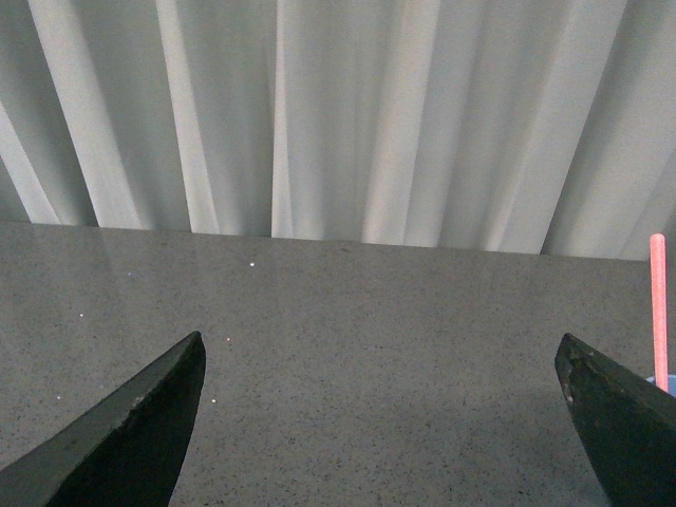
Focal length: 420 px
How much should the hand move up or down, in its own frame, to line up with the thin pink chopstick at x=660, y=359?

Shift 15.1cm down.

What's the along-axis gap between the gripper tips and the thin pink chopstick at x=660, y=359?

Around 15.4cm to go.

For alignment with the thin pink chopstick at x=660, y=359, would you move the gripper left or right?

The thin pink chopstick at x=660, y=359? right.

